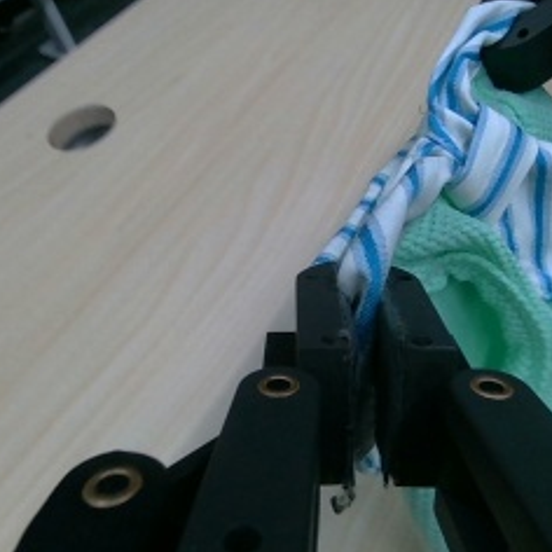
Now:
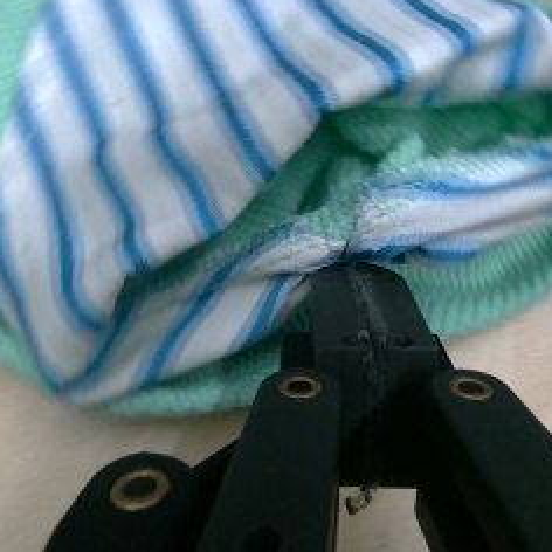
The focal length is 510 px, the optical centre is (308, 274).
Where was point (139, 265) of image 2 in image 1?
out of view
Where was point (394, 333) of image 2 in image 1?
on the gripper
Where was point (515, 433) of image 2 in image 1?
on the gripper
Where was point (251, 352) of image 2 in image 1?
out of view
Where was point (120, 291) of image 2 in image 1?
out of view
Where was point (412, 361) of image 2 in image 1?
on the gripper
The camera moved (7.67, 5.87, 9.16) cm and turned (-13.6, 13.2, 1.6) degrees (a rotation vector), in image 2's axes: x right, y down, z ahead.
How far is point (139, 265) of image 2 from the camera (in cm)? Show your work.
Same point in image 1: out of view, so can't triangulate
Estimated depth ≈ 9.0 cm
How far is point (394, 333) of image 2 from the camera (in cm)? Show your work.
Same point in image 1: it moves with the camera, so can't triangulate
Estimated depth ≈ 8.0 cm
